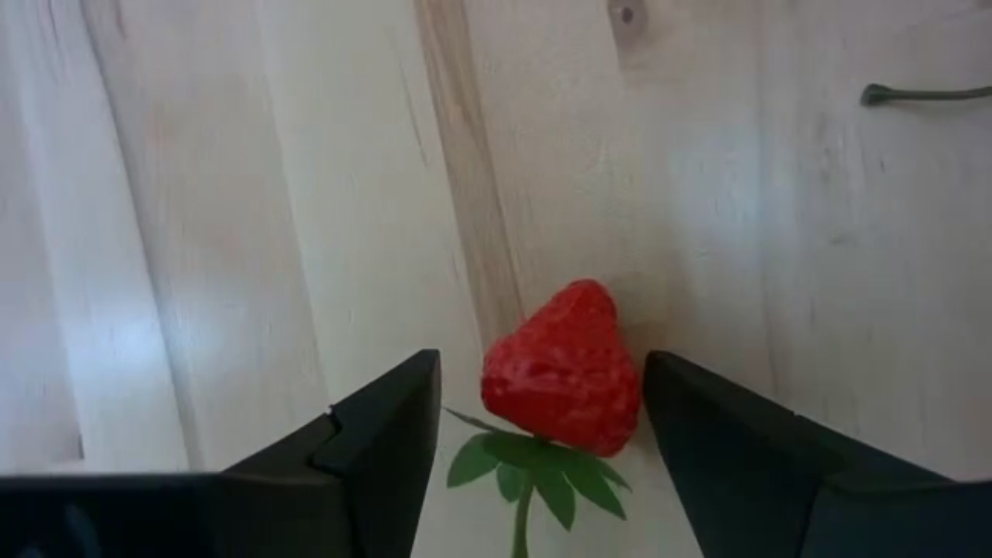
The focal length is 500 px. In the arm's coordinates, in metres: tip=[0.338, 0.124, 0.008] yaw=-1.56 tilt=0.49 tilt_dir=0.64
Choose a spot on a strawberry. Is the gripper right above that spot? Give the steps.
Strawberry: at (561, 372)
Going straight down, the gripper lands at: (546, 371)
Error right in the picture: about 0.008 m
Error up in the picture: about 0.003 m
Picture right, in the arm's axes = (cos(yaw), sin(yaw)) = (cos(-1.56), sin(-1.56)) = (0.011, -1.000)
Picture up, in the arm's axes = (-sin(yaw), cos(yaw)) = (1.000, 0.011)
Move = error right * picture right + error up * picture up = 0.008 * (0.011, -1.000) + 0.003 * (1.000, 0.011) = (0.003, -0.008) m
Target = tip + move = (0.338, 0.124) + (0.003, -0.008) = (0.341, 0.116) m
Distance to move = sqrt(0.003^2 + (-0.008)^2) = 0.009 m
Lined up (within 0.02 m)? 0.009 < 0.02, so yes
